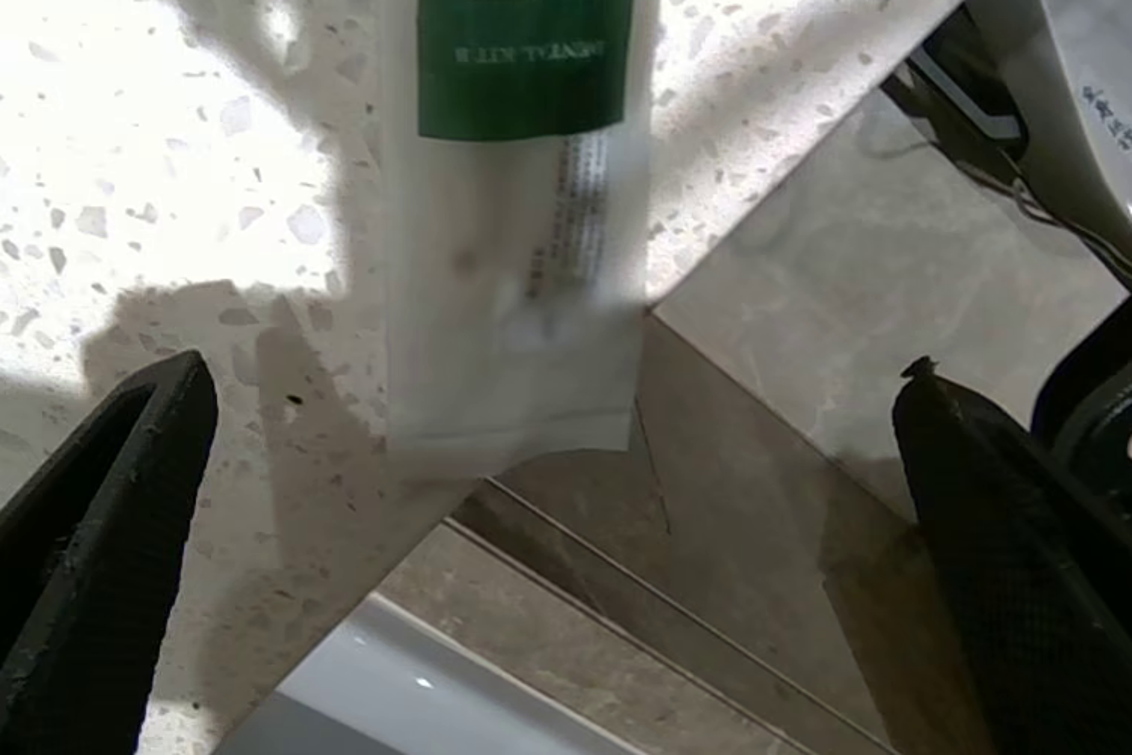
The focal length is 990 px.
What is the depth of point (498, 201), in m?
0.131
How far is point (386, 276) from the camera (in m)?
0.149
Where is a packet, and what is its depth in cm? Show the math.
Position in the image: (513, 238)
Endpoints: (389, 186), (648, 186)
Apparent size = 648 − 389 = 259 px
True size ≈ 3.7 cm
Distance = focal length × true size / apparent size = 990 × 3.7 / 259 = 14.1 cm
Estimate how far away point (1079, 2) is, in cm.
73.3
